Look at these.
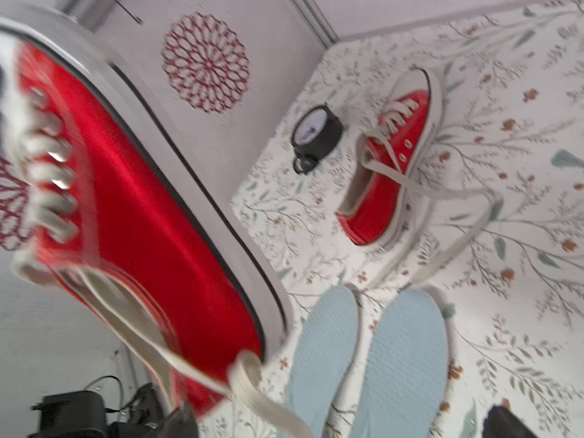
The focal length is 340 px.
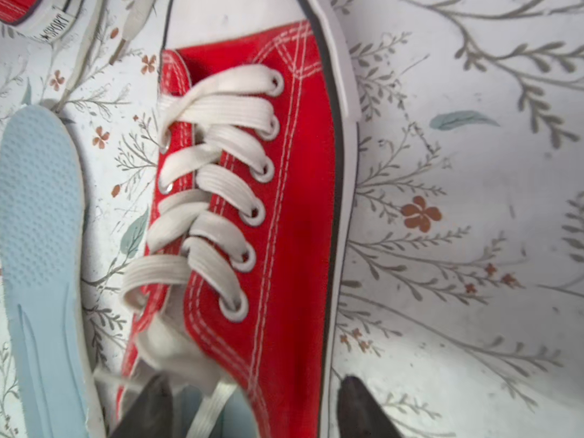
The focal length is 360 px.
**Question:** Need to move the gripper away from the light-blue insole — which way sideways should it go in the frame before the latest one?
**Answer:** left

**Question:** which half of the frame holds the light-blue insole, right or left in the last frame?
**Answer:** left

